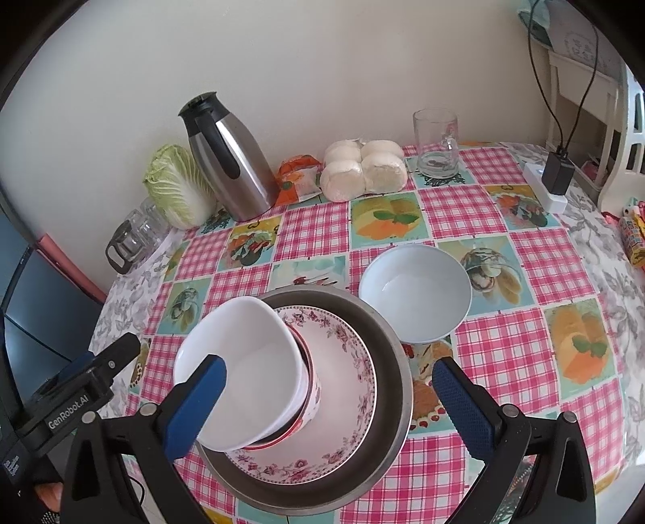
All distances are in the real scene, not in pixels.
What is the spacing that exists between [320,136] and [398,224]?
1.080 feet

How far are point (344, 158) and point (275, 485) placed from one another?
454mm

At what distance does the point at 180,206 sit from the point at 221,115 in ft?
0.738

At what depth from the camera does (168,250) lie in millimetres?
537

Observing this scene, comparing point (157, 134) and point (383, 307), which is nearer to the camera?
point (383, 307)

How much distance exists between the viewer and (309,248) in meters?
0.381

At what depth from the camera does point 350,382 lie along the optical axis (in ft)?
0.723

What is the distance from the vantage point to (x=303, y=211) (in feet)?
1.430

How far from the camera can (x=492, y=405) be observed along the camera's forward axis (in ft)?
0.211

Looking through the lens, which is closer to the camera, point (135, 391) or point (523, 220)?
point (523, 220)

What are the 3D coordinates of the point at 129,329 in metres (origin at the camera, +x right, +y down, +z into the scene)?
(-0.447, 0.102, 0.421)

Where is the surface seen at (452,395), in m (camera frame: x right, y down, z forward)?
(0.051, 0.046, 0.085)

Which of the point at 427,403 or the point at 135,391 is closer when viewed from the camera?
the point at 427,403

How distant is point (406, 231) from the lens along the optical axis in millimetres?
342

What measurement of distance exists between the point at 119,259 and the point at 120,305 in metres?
0.146

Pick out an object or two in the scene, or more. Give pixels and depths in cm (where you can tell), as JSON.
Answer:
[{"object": "white bowl", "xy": [250, 351], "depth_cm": 19.9}, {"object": "orange packet", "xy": [296, 177], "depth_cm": 44.0}, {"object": "floral plate", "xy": [347, 363], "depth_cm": 22.8}, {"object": "metal pan", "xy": [389, 343], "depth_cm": 20.4}, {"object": "red-rimmed bowl", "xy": [311, 397]}, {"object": "steel thermos jug", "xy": [230, 161], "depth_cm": 33.9}]

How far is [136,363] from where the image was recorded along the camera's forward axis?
1.182ft

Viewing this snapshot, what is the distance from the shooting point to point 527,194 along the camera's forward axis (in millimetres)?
313
